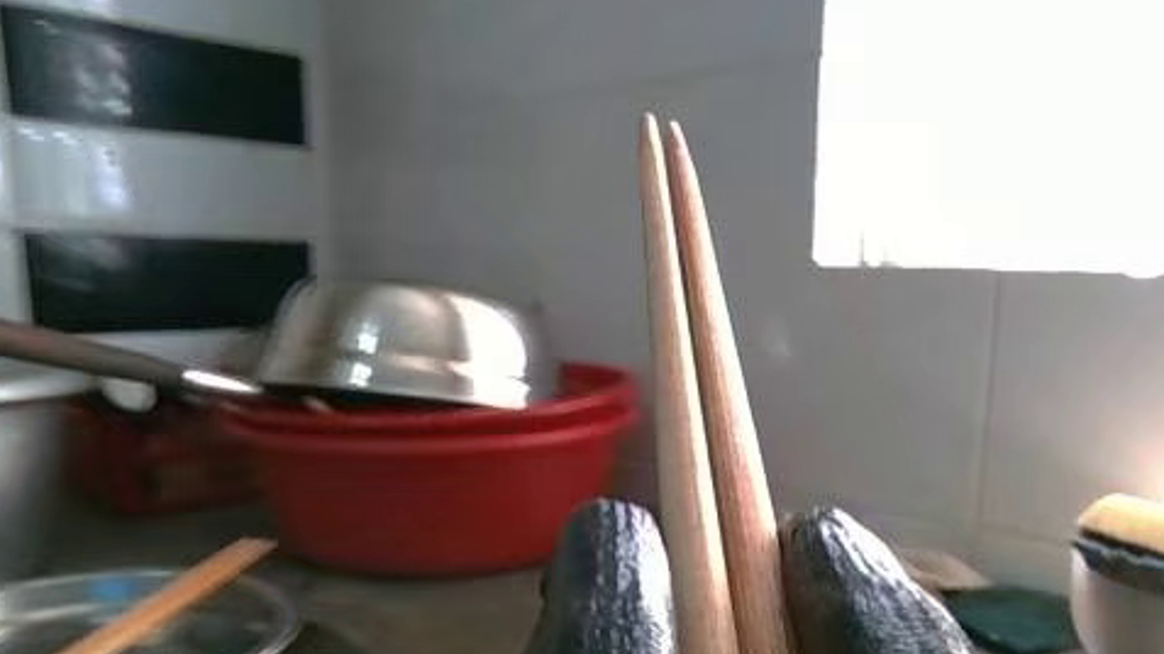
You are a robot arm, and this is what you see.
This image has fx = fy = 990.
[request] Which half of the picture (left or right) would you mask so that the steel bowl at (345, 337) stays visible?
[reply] Right
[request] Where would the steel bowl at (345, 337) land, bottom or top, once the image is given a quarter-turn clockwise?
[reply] Top
